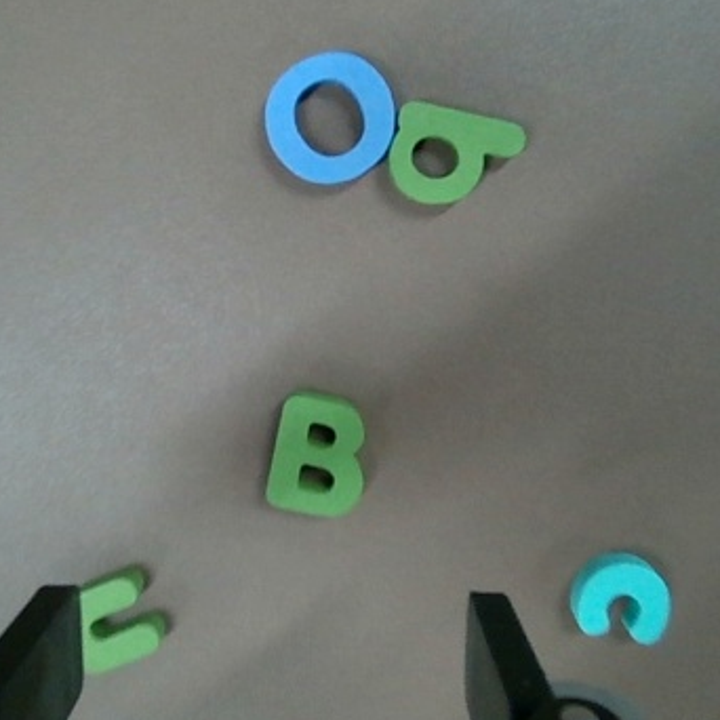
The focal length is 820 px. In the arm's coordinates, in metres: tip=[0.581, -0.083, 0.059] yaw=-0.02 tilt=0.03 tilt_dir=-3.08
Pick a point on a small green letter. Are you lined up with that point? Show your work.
Small green letter: at (314, 478)
Where the gripper would land: (293, 539)
Error right in the picture ≈ 0.007 m
Error up in the picture ≈ 0.017 m
Picture right, in the arm's axes = (cos(yaw), sin(yaw)) = (cos(-0.02), sin(-0.02)) = (1.000, -0.020)
Picture up, in the arm's axes = (-sin(yaw), cos(yaw)) = (0.020, 1.000)
Move = error right × picture right + error up × picture up = 0.007 × (1.000, -0.020) + 0.017 × (0.020, 1.000) = (0.007, 0.017) m
Target = tip + move = (0.581, -0.083) + (0.007, 0.017) = (0.588, -0.066) m
Length of the move = √(0.007² + 0.017²) = 0.018 m
Lined up (within 0.02 m)? 0.018 < 0.02, so yes
